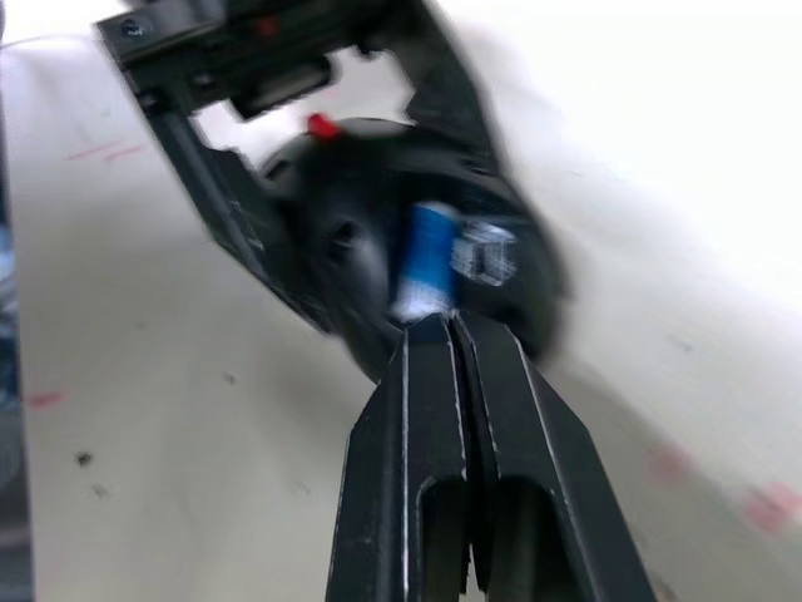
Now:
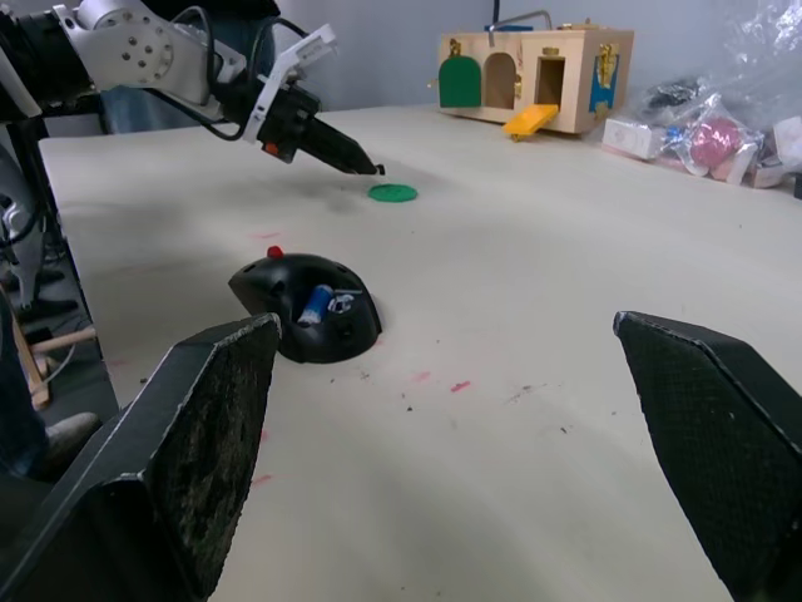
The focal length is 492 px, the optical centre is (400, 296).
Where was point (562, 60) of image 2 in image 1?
out of view
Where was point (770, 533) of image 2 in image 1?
on the gripper
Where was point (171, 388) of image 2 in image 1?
on the gripper
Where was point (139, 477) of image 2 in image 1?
on the gripper
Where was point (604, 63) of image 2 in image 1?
out of view
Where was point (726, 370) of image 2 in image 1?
on the gripper
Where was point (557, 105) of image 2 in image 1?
out of view
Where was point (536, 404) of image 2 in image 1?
out of view
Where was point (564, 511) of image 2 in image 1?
out of view
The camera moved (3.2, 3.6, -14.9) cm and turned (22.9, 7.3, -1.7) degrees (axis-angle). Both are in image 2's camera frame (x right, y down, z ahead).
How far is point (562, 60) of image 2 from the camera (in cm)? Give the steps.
In image 1: out of view, so can't triangulate
Depth ~ 69.0 cm
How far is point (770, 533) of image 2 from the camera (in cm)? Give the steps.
In image 1: it moves with the camera, so can't triangulate
Depth ~ 6.2 cm
